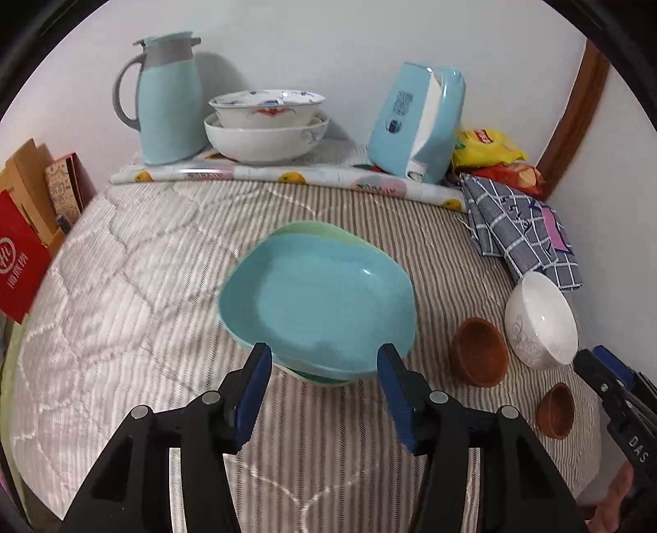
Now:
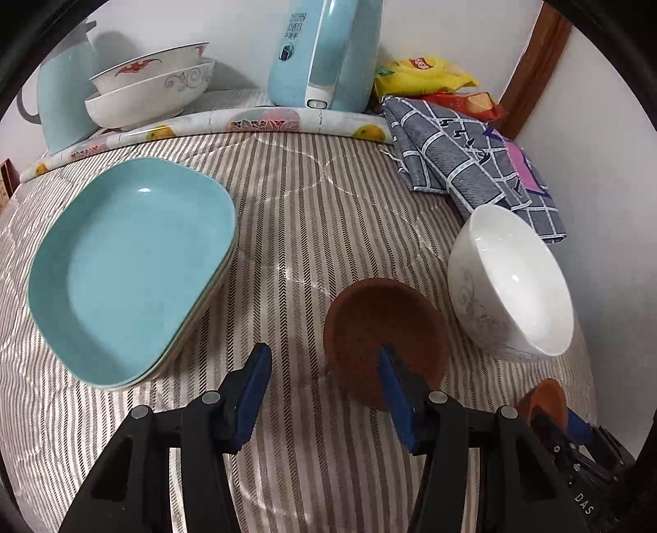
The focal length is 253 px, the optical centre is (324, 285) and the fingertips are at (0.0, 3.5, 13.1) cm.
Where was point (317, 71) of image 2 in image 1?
[422, 152]
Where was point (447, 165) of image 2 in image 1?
[507, 240]
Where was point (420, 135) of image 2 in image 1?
[490, 214]
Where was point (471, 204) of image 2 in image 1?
[520, 270]
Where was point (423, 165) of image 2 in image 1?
[489, 236]
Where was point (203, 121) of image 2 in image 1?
[333, 178]
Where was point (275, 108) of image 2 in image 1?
[389, 176]
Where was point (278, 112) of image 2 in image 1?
[392, 182]
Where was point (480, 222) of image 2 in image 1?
[526, 284]
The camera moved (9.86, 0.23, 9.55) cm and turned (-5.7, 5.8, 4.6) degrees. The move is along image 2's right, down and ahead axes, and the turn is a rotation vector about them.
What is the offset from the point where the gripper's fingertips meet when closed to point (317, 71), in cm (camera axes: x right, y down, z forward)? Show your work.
In image 1: (422, 152)
Lens distortion: too large to triangulate
Depth: about 19.3 cm
Right of the camera: about -0.7 cm
Down from the camera: about -22.2 cm
From the fingertips = (right, down, depth) - fingertips = (-0.7, -22.2, 19.3) - (0.0, 3.5, 13.1) = (-0.7, -25.7, 6.2) cm
If I closed now, would that point be between the fingertips? no
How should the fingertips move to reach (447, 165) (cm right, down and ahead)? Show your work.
In image 1: (507, 240)
Lens distortion: too large to triangulate
Depth: about 19.0 cm
Right of the camera: about 11.1 cm
Down from the camera: about -10.8 cm
From the fingertips = (right, down, depth) - fingertips = (11.1, -10.8, 19.0) - (0.0, 3.5, 13.1) = (11.1, -14.3, 5.9) cm
If I closed now, would that point be between the fingertips? no
